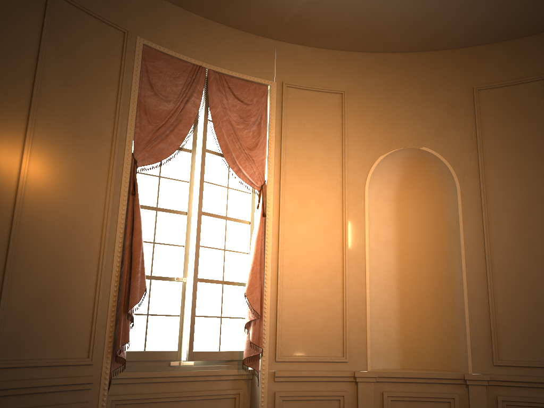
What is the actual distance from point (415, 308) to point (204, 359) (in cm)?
227

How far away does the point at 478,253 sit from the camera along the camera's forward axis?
14.7 feet

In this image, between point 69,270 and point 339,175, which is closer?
point 69,270

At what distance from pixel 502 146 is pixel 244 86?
267cm

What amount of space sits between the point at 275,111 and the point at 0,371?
3.26 metres

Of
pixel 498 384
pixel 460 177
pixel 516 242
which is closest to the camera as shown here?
pixel 498 384

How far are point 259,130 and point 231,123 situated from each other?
0.28 metres

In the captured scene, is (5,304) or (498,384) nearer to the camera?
(5,304)

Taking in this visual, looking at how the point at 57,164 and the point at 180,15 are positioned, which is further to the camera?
the point at 180,15

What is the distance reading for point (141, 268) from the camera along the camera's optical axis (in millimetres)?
3782

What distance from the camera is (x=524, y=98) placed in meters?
4.70

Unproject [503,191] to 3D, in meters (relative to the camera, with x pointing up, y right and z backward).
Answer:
(0.12, 2.28, -4.56)

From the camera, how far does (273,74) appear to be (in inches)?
197

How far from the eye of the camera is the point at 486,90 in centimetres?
488

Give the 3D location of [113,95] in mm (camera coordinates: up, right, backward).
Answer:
(902, -1319, -4060)

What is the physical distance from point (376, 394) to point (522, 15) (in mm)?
3897

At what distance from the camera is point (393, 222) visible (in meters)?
5.16

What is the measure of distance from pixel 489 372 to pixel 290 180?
2.59 meters

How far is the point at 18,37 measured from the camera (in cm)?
352

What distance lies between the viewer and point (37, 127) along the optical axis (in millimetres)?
3535

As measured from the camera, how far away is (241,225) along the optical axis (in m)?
4.70

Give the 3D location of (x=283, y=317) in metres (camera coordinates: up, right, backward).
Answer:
(-1.06, 0.11, -4.38)

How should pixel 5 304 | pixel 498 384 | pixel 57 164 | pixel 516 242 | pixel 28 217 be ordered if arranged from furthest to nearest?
pixel 516 242, pixel 498 384, pixel 57 164, pixel 28 217, pixel 5 304
